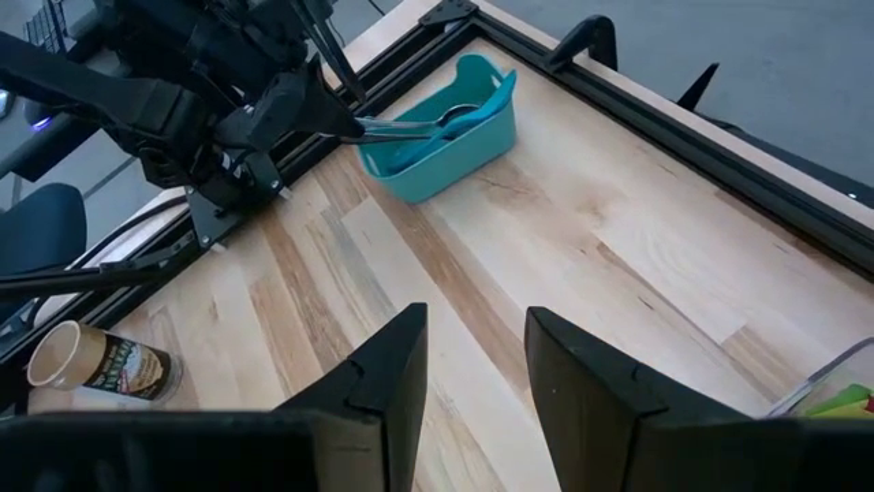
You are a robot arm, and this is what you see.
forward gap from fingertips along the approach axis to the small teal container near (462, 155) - 33.1 cm.
